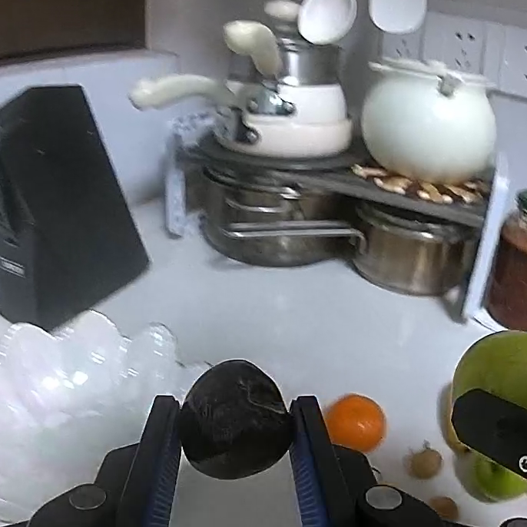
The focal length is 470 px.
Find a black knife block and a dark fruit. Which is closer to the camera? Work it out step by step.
Black knife block: at (75, 248), depth ≈ 44.8 cm
Dark fruit: at (233, 425), depth ≈ 10.9 cm
Compare the depths: 10.9 < 44.8
Closer: dark fruit
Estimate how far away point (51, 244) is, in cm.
41.9
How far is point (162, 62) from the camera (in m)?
0.586
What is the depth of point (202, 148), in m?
0.572
